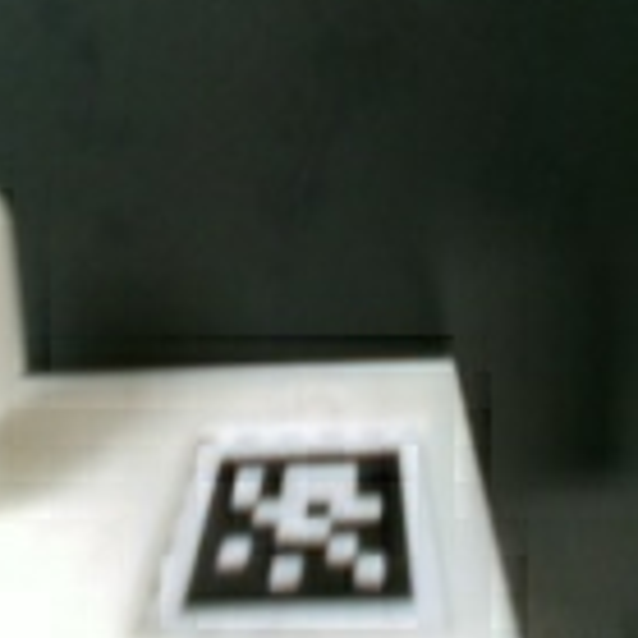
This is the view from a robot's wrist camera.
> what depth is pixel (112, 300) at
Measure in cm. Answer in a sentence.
Relative to the camera, pixel (112, 300) sits at a depth of 9.8 centimetres.
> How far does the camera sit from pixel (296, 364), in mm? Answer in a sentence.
Pixel (296, 364) has a depth from the camera of 98 millimetres.
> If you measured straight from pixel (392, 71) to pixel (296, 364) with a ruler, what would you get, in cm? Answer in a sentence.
The distance separating pixel (392, 71) and pixel (296, 364) is roughly 2.5 centimetres.
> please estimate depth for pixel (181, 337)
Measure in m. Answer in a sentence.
The z-distance from the camera to pixel (181, 337) is 0.098 metres.
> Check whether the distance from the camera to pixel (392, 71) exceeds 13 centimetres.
No.
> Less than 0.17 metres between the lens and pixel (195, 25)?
Yes.
